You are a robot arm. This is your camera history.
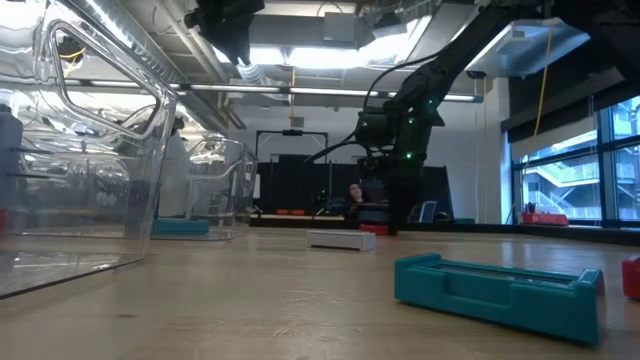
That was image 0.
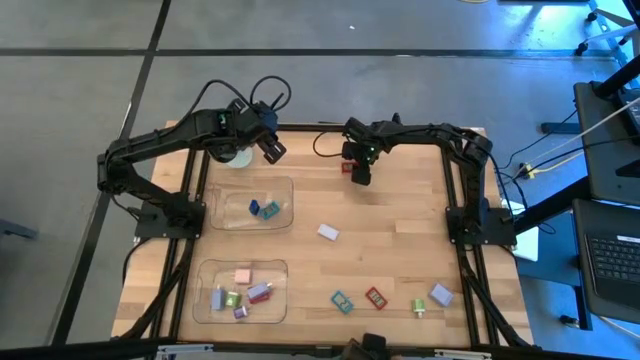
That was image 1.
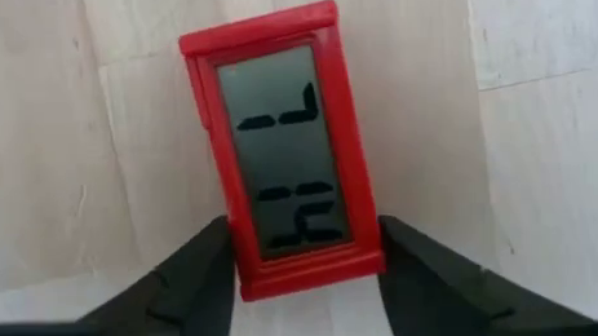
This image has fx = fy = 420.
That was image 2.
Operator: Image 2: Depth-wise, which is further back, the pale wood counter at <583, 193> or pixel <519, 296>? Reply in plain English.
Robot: The more distant is the pale wood counter at <583, 193>.
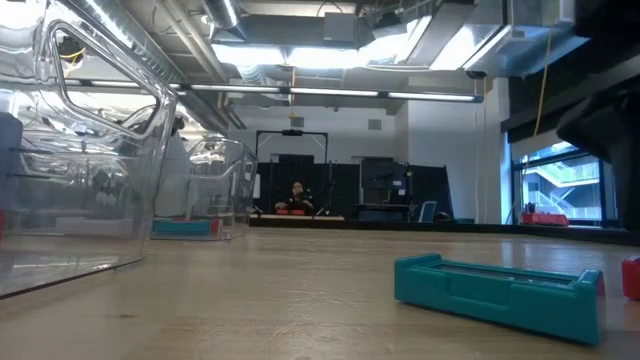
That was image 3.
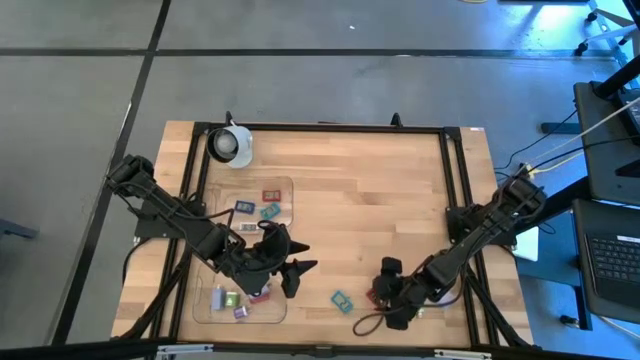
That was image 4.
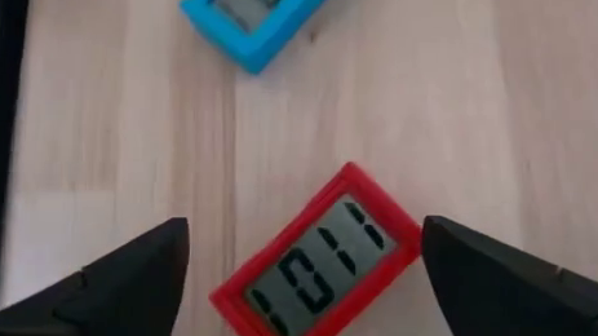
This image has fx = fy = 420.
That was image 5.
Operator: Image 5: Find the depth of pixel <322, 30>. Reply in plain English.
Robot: 158 mm from the camera.
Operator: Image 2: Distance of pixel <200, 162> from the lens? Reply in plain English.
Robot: Looks like 105 mm.
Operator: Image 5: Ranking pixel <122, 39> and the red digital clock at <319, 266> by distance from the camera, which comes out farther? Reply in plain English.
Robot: The more distant is pixel <122, 39>.
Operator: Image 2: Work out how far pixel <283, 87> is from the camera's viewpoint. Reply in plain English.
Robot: It's about 93 mm away.
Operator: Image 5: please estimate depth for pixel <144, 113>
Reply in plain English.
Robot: Looks like 160 mm.
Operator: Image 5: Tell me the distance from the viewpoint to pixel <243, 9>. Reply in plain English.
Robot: 150 mm or so.
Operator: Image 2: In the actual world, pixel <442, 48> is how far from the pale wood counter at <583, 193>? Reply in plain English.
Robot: Close to 53 mm.
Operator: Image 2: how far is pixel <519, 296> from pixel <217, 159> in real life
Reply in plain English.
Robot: approx 62 mm
